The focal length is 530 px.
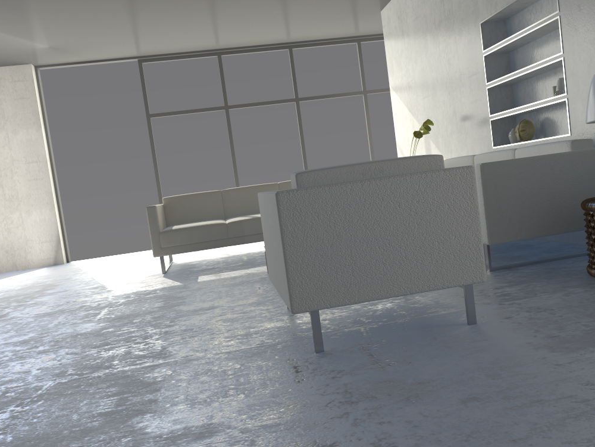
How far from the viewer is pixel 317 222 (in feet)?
6.10

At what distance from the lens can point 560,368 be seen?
58.5 inches

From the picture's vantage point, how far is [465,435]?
3.91 ft

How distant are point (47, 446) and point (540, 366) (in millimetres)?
1390

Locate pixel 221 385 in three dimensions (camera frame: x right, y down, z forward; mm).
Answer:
(-247, 522, 1707)

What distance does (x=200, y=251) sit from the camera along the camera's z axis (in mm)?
5965

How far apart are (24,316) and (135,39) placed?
12.5 ft

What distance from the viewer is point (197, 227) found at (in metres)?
4.55

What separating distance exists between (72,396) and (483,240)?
2.13 metres

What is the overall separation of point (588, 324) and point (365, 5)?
197 inches

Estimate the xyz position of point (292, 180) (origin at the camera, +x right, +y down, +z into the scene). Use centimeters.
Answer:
(-2, -16, 199)

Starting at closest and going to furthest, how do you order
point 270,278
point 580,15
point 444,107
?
point 270,278 → point 580,15 → point 444,107

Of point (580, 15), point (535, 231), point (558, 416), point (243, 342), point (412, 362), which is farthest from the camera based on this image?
point (580, 15)

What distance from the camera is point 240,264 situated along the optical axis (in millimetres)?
4460

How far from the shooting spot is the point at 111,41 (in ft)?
19.8

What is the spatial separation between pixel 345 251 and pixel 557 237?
2310 mm

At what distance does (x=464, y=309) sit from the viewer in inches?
86.8

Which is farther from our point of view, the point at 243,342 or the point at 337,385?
the point at 243,342

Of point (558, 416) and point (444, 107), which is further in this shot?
point (444, 107)

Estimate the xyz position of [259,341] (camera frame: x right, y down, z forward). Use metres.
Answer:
(-0.15, 0.48, 2.14)

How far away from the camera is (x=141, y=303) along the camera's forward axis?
332cm

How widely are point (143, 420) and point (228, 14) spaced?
4998 mm

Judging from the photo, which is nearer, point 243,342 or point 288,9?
point 243,342
